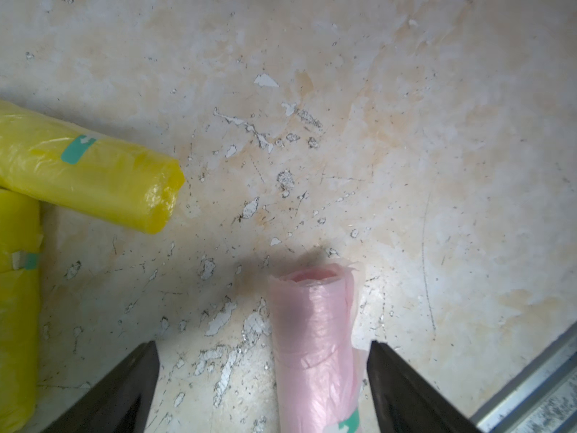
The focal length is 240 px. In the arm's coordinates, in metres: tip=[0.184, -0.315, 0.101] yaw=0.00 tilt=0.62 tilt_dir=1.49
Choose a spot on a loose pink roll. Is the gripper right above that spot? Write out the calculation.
Loose pink roll: at (313, 337)
Where the gripper would land: (260, 307)
Error right in the picture ~ 0.028 m
Error up in the picture ~ -0.006 m
Picture right, in the arm's axes = (cos(yaw), sin(yaw)) = (cos(0.00), sin(0.00)) = (1.000, 0.000)
Picture up, in the arm's axes = (-sin(yaw), cos(yaw)) = (0.000, 1.000)
Move = error right * picture right + error up * picture up = 0.028 * (1.000, 0.000) + (-0.006) * (0.000, 1.000) = (0.028, -0.006) m
Target = tip + move = (0.184, -0.315) + (0.028, -0.006) = (0.212, -0.321) m
Distance to move = sqrt(0.028**2 + (-0.006)**2) = 0.029 m
Lined up (within 0.02 m)? 0.029 >= 0.02, so no
